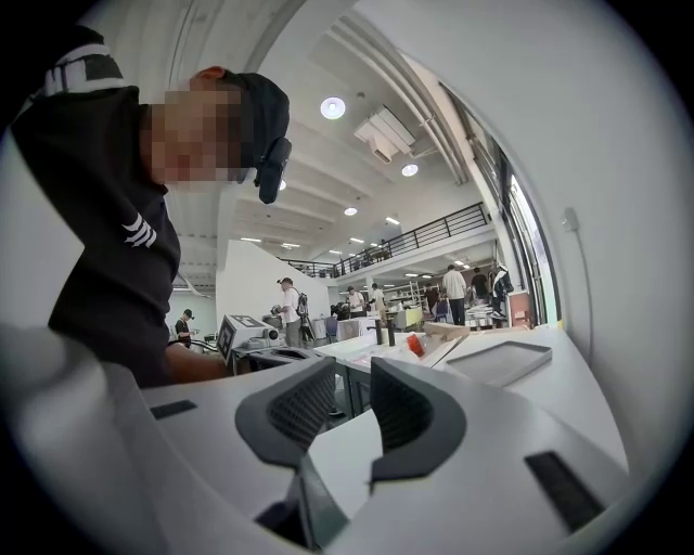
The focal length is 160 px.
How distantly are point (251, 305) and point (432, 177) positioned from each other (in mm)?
4086

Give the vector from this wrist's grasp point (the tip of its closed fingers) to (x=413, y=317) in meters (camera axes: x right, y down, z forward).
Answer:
(0.851, 0.478, 1.904)

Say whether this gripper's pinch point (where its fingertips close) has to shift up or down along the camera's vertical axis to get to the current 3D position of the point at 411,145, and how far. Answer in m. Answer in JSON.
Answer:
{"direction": "up", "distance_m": 2.118}

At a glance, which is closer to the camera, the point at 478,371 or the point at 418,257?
the point at 478,371

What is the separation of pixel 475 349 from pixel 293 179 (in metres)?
3.318

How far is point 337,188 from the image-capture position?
9.798 feet

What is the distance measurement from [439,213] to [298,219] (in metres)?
3.041

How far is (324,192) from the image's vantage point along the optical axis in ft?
10.000

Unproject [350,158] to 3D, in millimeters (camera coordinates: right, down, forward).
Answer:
(32, -1947, 2357)

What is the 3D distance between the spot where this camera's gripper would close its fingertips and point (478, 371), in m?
0.569

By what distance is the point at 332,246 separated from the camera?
13.653ft

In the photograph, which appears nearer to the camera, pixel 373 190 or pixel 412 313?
pixel 412 313

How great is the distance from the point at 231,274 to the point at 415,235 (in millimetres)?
3545

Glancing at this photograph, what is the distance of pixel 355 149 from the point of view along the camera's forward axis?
84.59 inches

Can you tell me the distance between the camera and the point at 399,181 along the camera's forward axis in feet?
9.258

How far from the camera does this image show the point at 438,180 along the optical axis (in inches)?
96.51

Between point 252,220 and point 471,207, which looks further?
point 252,220

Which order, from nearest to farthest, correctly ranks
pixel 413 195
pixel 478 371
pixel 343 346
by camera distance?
pixel 478 371
pixel 343 346
pixel 413 195

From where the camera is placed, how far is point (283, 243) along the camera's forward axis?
4.336 m

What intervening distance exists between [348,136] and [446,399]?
2804 millimetres

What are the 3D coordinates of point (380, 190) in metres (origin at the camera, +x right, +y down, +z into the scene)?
(0.651, -1.800, 3.141)

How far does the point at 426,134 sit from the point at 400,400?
10.123ft

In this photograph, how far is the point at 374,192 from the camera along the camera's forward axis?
10.507 ft

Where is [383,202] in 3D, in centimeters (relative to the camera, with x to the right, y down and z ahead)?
(71.5, -154.2, 317.5)

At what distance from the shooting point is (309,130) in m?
1.806

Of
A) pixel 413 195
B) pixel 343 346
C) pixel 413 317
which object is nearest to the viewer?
pixel 343 346

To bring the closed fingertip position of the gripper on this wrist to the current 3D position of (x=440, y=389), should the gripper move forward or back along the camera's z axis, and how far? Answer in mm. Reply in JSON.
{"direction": "back", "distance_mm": 47}
